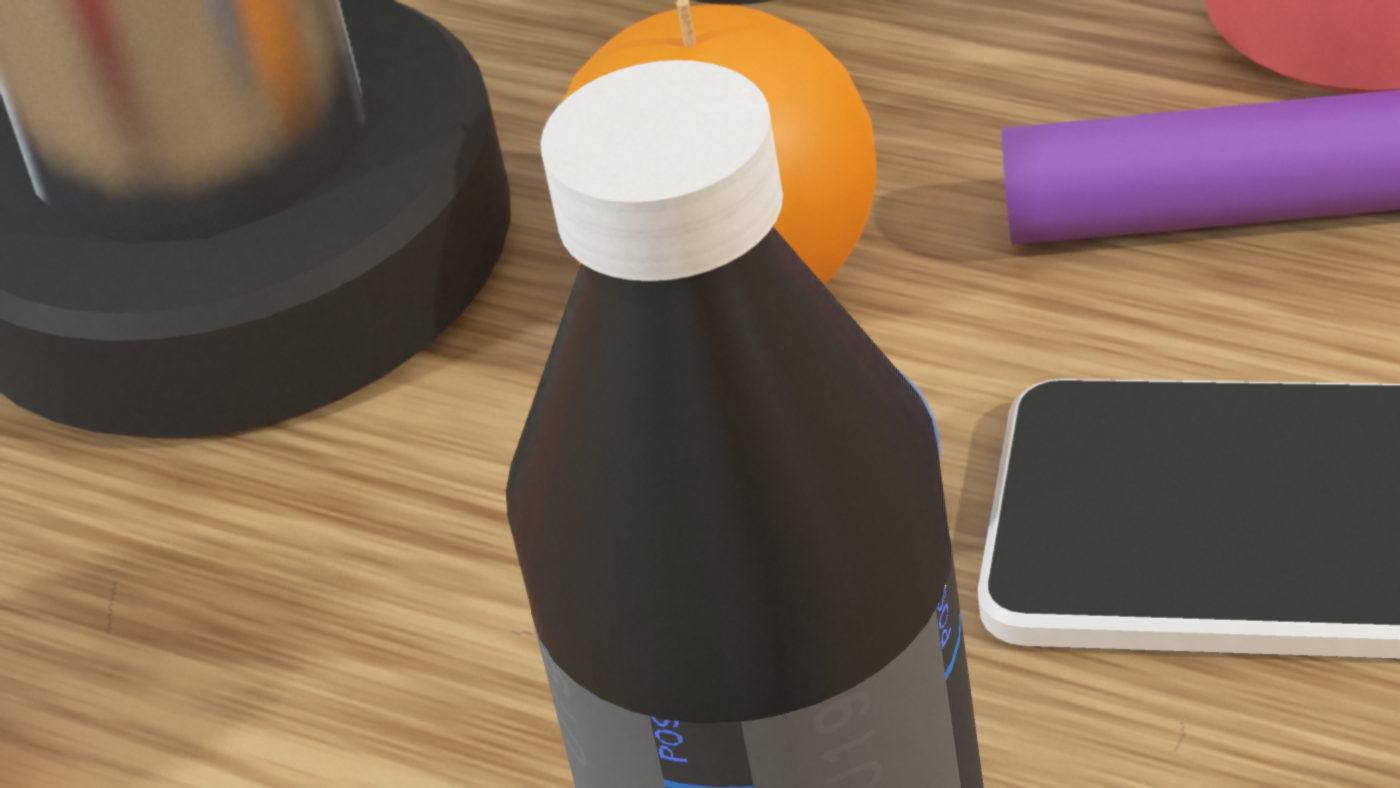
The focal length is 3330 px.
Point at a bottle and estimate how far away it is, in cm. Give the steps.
Pixel: (726, 477)
Opposite edges: (510, 465), (927, 410)
Apparent size = √((927 - 510)² + (465 - 410)²) = 421 px
Real size ≈ 5.9 cm
Distance = focal length · real size / apparent size = 3330 · 5.9 / 421 = 46.7 cm
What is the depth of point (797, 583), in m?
0.45
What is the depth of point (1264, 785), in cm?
59.3
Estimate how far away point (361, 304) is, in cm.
69.5
